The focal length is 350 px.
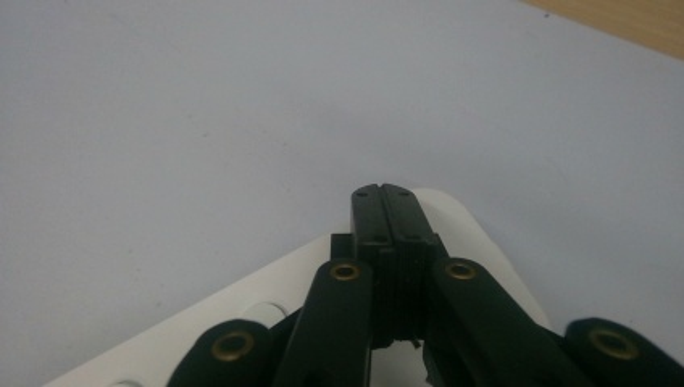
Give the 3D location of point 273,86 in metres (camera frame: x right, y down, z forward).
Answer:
(-0.034, -0.053, 0.174)

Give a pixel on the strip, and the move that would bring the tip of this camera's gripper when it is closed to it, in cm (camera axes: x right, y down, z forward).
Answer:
[266, 297], offset (-3.1, 2.4, -1.0)

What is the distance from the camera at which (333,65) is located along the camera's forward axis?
0.587 ft

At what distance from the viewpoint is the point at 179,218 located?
0.482 feet

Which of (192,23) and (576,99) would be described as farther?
(192,23)

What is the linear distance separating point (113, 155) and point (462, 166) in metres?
0.158

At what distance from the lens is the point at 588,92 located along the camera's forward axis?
0.170 meters

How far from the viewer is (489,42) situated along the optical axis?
7.22 inches

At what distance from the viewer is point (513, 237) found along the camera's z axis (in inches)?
5.52

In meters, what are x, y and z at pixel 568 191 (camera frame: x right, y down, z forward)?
(0.097, -0.001, 0.148)

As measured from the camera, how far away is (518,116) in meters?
0.164

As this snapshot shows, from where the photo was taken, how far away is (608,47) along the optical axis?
7.20 inches

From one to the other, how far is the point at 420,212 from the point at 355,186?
0.068 metres

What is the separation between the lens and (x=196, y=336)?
0.324ft

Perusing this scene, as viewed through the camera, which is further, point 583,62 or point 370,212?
point 583,62

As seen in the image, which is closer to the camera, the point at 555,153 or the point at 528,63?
the point at 555,153

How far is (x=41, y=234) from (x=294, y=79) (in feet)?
0.426

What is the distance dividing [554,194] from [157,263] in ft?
0.545
